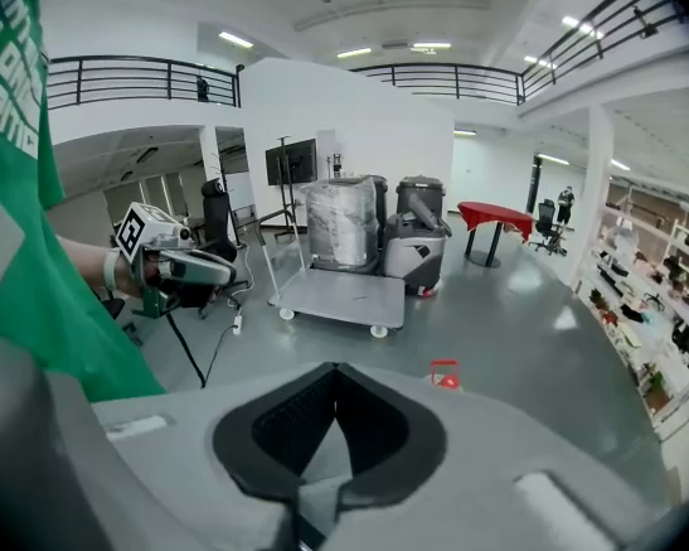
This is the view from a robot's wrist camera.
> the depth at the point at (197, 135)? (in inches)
That's 114.7 inches.
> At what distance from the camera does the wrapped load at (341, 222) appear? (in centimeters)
Maybe 176.4 centimeters.
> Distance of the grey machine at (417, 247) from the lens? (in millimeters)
The grey machine at (417, 247) sits about 1593 millimeters away.
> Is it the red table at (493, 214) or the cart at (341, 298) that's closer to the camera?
The cart is nearer the lens.
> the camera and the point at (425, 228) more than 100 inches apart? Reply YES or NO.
NO.
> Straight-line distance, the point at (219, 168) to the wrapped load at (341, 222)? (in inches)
Approximately 107.1 inches.
